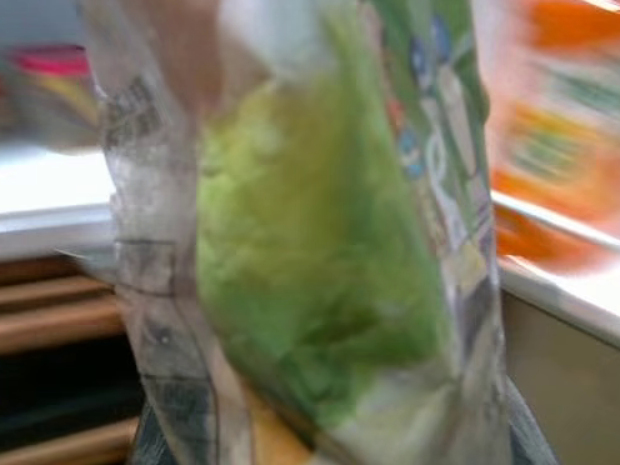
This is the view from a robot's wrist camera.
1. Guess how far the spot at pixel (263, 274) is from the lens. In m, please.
around 0.059m
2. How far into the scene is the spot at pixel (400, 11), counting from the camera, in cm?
around 6.4cm
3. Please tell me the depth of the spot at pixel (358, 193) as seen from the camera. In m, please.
around 0.059m
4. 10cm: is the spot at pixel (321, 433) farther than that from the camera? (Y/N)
N
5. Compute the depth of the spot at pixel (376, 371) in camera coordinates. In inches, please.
around 2.4in
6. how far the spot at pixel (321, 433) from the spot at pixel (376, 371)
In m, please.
around 0.009m
